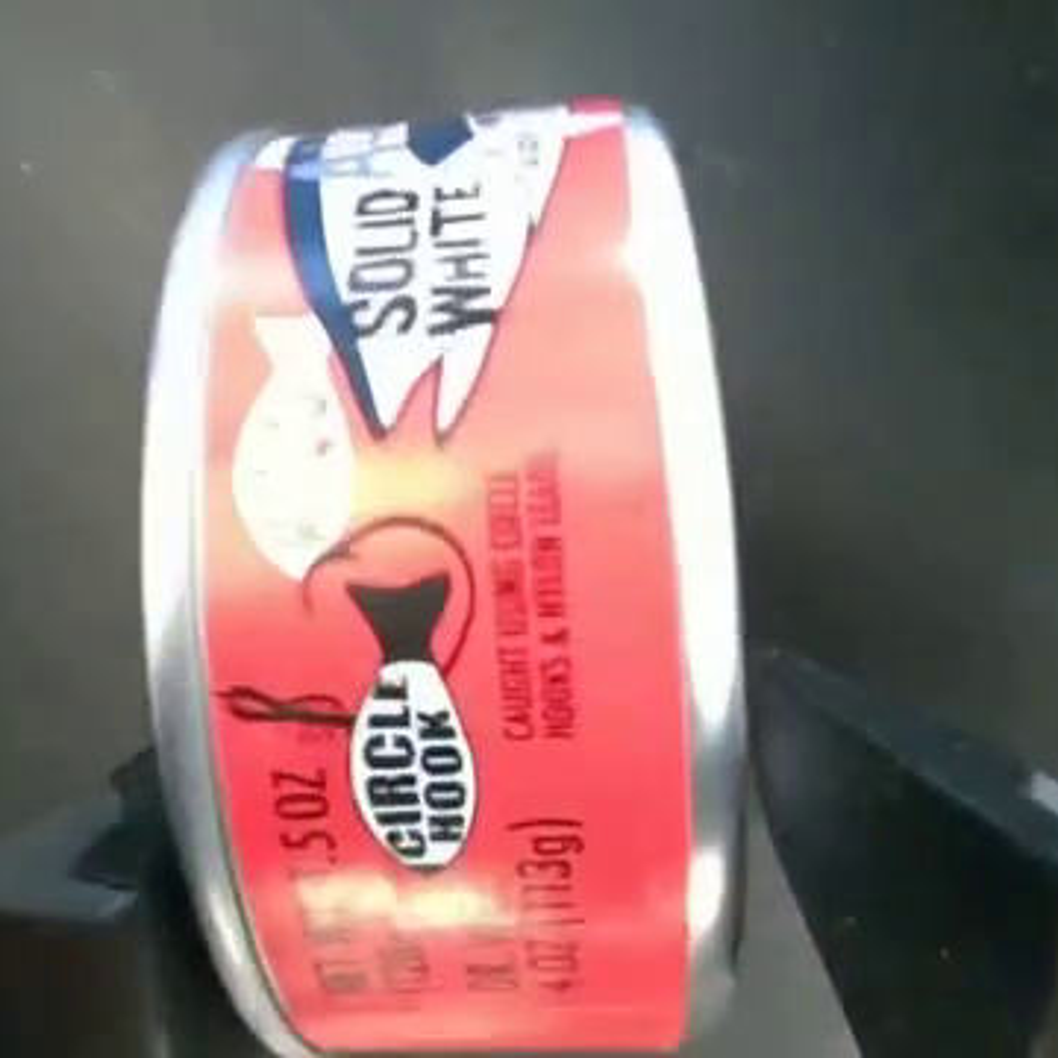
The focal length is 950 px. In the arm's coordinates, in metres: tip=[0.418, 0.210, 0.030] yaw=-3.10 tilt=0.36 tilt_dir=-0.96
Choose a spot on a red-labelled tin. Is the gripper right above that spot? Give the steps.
Red-labelled tin: at (445, 530)
Going straight down, the gripper lands at: (556, 694)
Offset right in the image ≈ -0.003 m
Offset up in the image ≈ 0.021 m
Image right, in the arm's axes = (cos(yaw), sin(yaw)) = (cos(-3.10), sin(-3.10)) = (-0.999, -0.042)
Image up, in the arm's axes = (-sin(yaw), cos(yaw)) = (0.042, -0.999)
Move = offset right · image right + offset up · image up = -0.003 · (-0.999, -0.042) + 0.021 · (0.042, -0.999) = (0.004, -0.021) m
New position = tip + move = (0.418, 0.210) + (0.004, -0.021) = (0.422, 0.189) m
Distance to move = √(0.004² + (-0.021)²) = 0.021 m
Lined up (within 0.02 m)? 0.021 ≥ 0.02, so no
